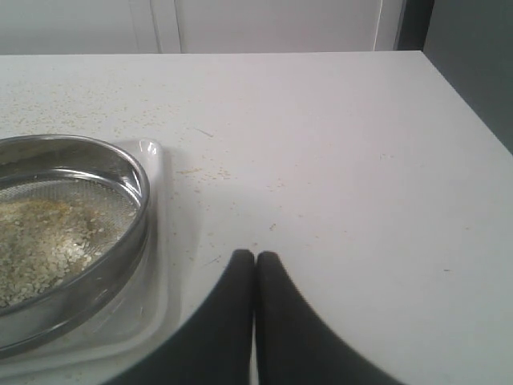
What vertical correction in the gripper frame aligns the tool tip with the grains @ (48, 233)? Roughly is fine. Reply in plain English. The gripper's vertical error to the grains @ (48, 233), expressed in its own frame, is 9 centimetres down.
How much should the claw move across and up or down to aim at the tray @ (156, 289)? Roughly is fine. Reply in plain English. Before approaching the tray @ (156, 289), the arm must first move 7 centimetres to the left and 12 centimetres down.
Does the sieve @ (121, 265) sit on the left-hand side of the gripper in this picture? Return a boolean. True
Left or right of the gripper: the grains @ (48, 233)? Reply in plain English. With the gripper as reference, the grains @ (48, 233) sit to the left.
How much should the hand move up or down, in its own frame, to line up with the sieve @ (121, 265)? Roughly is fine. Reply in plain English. The up/down offset of the sieve @ (121, 265) from the tool axis, in the gripper's own frame, is 9 centimetres down.
